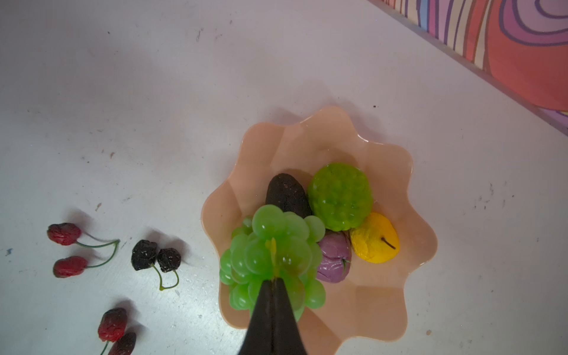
### Checking: how far is the wavy-rimmed peach-pink bowl located at (384, 307) from the avocado located at (287, 197)? [cm] Return JSON.
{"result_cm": 16}

### Depth reading at the avocado located at (287, 197)? [cm] Return JSON.
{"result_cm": 22}

### Point (72, 55) is how far from the camera? [cm] Return JSON.
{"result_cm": 27}

### Of the two, the wavy-rimmed peach-pink bowl located at (384, 307) and point (218, 262), which one is farther back? Return JSON.
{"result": "point (218, 262)"}

### In the actual world, point (503, 261) is how far from point (436, 64)? [cm] Return JSON.
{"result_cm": 30}

### Which of point (436, 64) and point (45, 261) is the camera farther from? Return JSON.
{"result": "point (436, 64)"}

